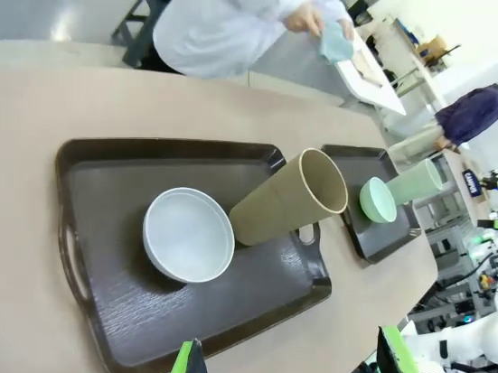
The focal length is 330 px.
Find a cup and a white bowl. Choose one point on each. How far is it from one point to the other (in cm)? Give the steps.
Cup: at (306, 191), depth: about 38.2 cm
White bowl: at (188, 234), depth: about 41.8 cm
Difference in the image plane: about 15.8 cm
Depth difference = 41.8 - 38.2 = 3.6 cm
Straight-line distance = sqrt(difference in the image plane^2 + depth difference^2) = sqrt(15.8^2 + 3.6^2) = 16.2 cm
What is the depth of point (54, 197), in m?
0.320
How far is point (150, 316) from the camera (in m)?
0.359
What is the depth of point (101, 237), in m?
0.350
